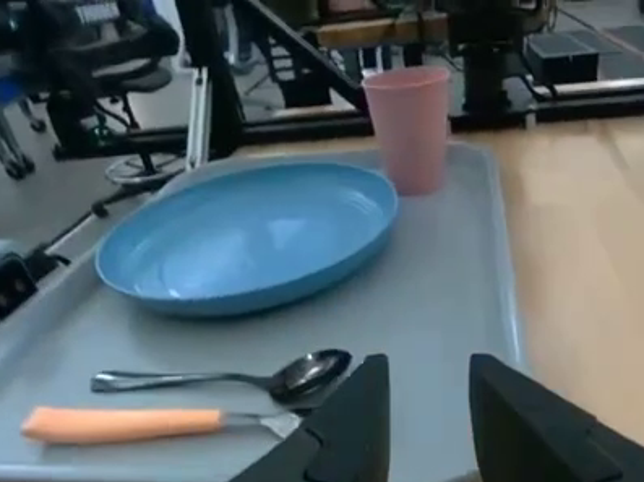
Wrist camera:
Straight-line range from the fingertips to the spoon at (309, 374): 0.192 meters.
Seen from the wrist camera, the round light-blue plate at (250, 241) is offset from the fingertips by 0.137 meters left.
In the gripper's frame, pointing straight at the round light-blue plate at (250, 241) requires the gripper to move down.
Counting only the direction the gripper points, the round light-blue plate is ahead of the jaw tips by 0.365 meters.
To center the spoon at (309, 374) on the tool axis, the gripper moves 0.055 meters left and 0.088 meters down.
